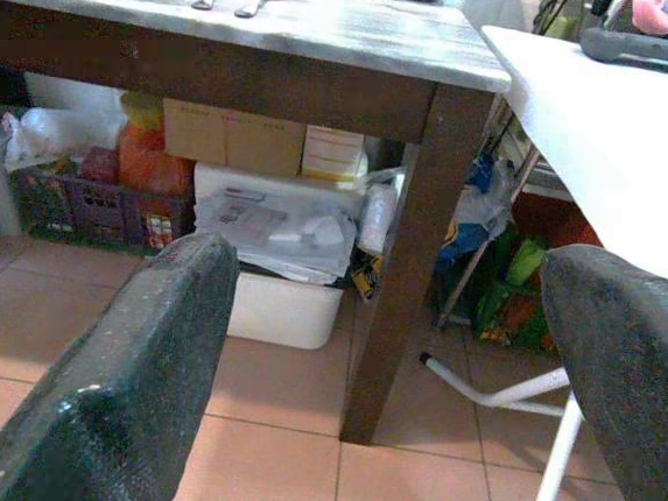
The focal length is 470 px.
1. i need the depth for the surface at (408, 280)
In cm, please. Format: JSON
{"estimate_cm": 66.7}
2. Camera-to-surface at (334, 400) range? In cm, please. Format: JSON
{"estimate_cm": 102.7}
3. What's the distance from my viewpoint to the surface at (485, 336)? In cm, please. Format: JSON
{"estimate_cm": 117.7}
